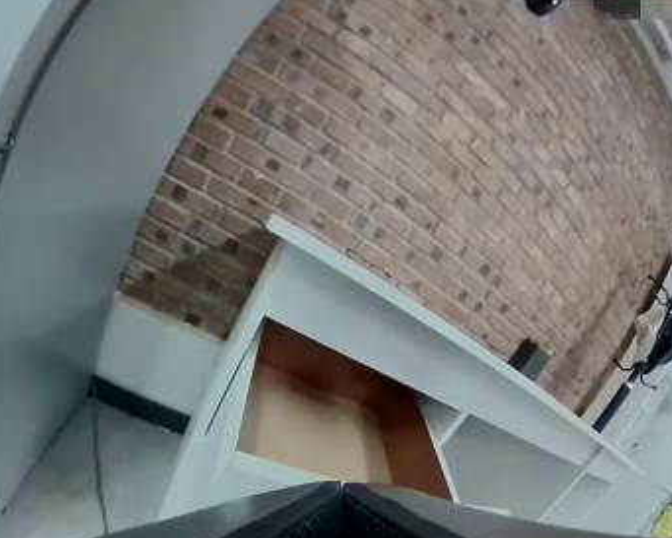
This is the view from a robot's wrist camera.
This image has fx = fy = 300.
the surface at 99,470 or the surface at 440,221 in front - The surface at 99,470.
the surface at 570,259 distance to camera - 104.8 cm.
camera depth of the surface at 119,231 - 57.3 cm.
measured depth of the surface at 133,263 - 73.7 cm.
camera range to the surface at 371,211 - 85.5 cm.
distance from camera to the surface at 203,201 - 75.7 cm.
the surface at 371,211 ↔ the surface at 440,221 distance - 22.3 cm.
